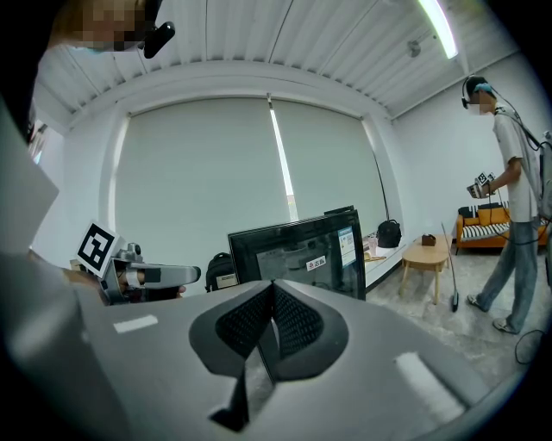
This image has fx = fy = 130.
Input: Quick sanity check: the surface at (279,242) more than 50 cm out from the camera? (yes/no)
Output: No.
